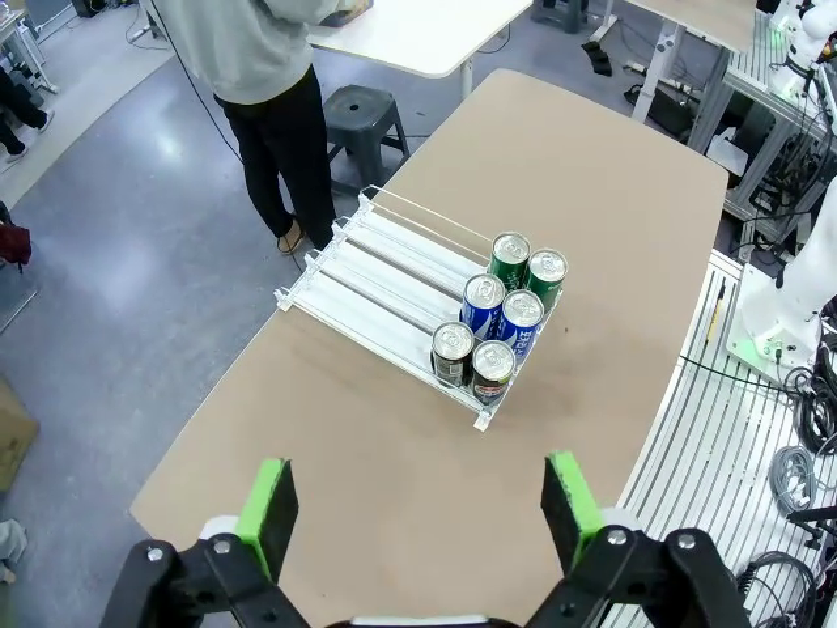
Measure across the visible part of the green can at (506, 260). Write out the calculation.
Actual size ~ 4.4 cm
Endpoints: (492, 257), (526, 264)
Size in pixels = sqrt((526 - 492)**2 + (264 - 257)**2) = 35 px
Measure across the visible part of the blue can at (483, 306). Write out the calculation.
Actual size ~ 4.7 cm
Endpoints: (463, 302), (500, 310)
Size in pixels = sqrt((500 - 463)**2 + (310 - 302)**2) = 38 px
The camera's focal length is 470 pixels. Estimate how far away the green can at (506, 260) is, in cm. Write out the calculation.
Depth = focal length * actual size / size in pixels = 470 * 4.4 / 35 = 59.1 cm
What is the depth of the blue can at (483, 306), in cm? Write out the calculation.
Depth = focal length * actual size / size in pixels = 470 * 4.7 / 38 = 58.1 cm
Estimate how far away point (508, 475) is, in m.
0.615
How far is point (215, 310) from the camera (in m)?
1.772
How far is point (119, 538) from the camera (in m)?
1.349
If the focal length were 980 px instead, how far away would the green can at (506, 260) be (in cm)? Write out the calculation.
Depth = focal length * actual size / size in pixels = 980 * 4.4 / 35 = 123.2 cm
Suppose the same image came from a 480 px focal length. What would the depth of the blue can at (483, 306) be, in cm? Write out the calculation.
Depth = focal length * actual size / size in pixels = 480 * 4.7 / 38 = 59.4 cm
